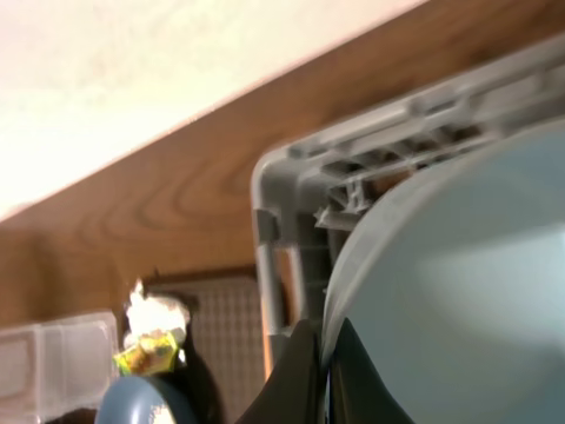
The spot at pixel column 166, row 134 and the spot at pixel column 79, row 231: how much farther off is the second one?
0.153 m
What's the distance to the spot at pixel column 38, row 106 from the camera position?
0.472 m
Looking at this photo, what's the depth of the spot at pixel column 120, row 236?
0.631 m
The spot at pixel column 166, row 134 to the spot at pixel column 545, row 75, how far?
0.488 m
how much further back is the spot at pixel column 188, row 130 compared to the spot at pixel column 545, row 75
0.336 m
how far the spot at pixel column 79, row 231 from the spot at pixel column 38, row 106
0.310 m
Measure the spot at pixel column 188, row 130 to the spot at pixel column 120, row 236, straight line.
0.219 m
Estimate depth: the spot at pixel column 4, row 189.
0.774 m
